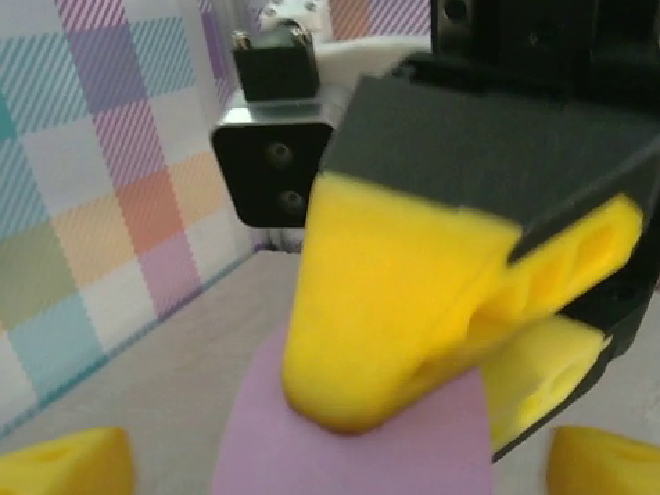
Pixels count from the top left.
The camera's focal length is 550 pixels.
The depth of the case @ <350, 487> is 8.0 cm.
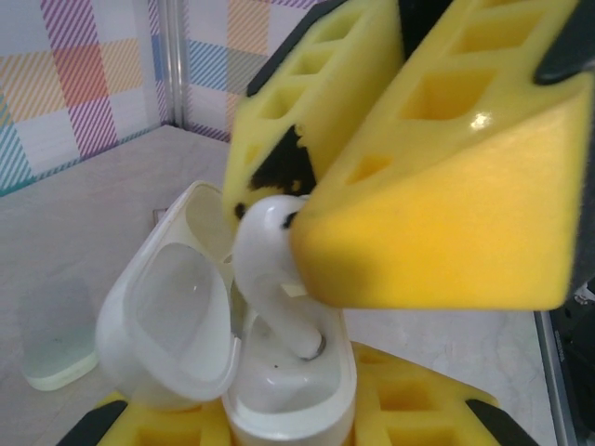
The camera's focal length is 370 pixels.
The depth of the whitish stemmed plastic earbud @ <265, 243> is 5.0 cm.
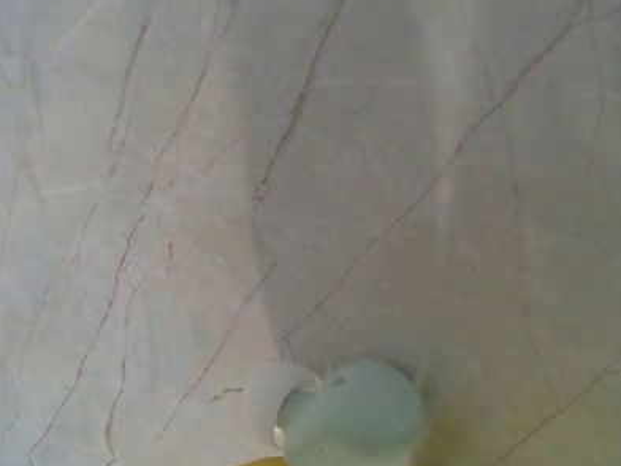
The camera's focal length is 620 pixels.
The depth of the point at <232, 189> is 9.0 cm.
